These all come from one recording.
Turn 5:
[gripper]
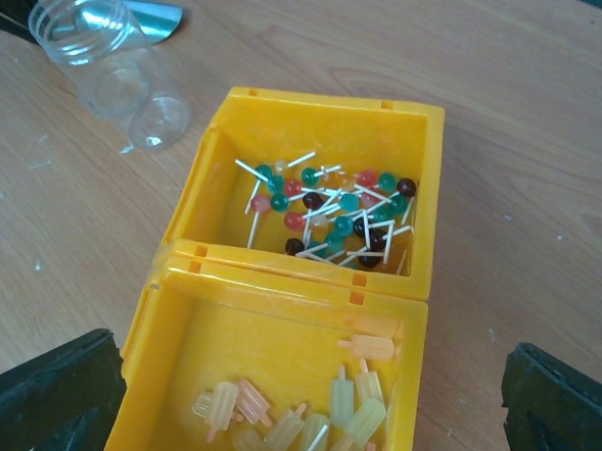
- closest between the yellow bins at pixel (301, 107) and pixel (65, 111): The yellow bins at pixel (301, 107).
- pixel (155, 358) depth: 255 mm.
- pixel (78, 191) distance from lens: 354 mm.
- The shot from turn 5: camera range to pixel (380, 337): 257 mm.
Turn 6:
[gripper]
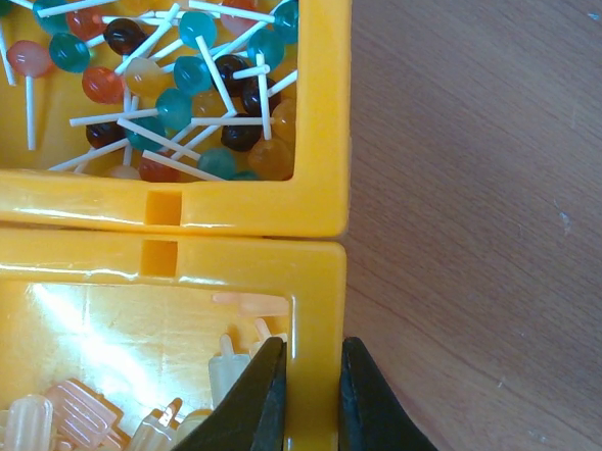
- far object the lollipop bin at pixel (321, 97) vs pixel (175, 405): Pixel (175, 405).
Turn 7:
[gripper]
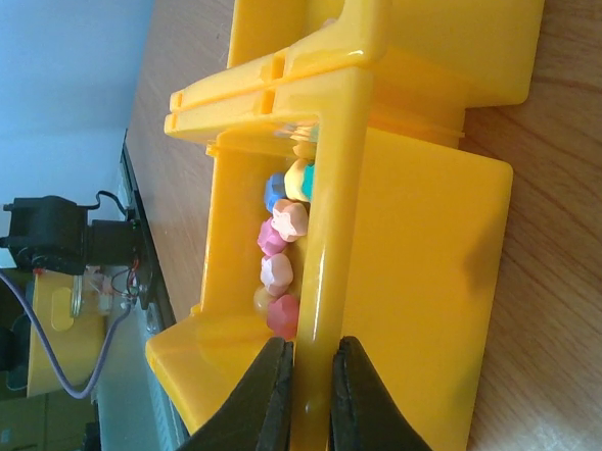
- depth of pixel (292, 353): 90 mm.
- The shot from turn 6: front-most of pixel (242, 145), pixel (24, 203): Pixel (24, 203).
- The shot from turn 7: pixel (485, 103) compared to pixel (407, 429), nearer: Pixel (407, 429).
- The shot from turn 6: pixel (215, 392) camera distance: 145 mm.
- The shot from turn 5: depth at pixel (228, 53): 394 mm.
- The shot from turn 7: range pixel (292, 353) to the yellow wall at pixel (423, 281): 43 mm.
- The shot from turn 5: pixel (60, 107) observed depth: 400 mm.
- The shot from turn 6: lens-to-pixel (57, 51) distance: 159 mm.
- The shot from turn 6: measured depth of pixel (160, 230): 80 mm.
